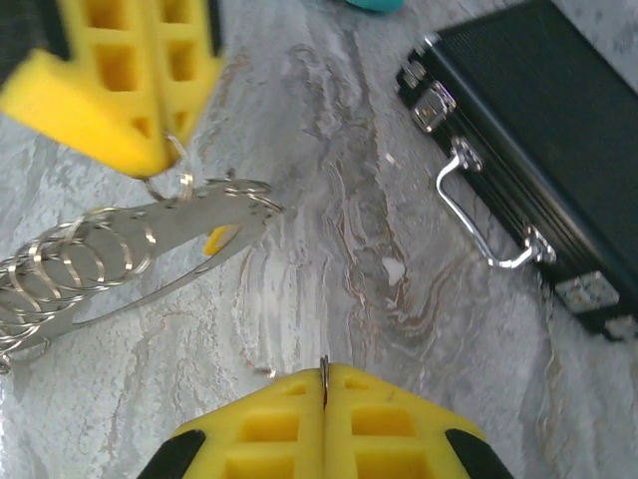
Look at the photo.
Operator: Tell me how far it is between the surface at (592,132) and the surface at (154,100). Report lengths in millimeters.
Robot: 370 mm
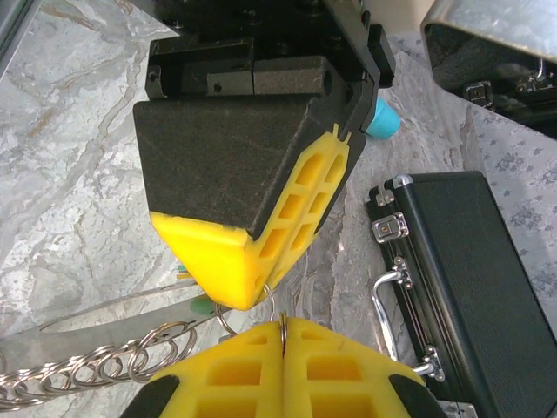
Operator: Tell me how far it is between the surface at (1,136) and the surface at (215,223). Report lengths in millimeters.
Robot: 226 mm
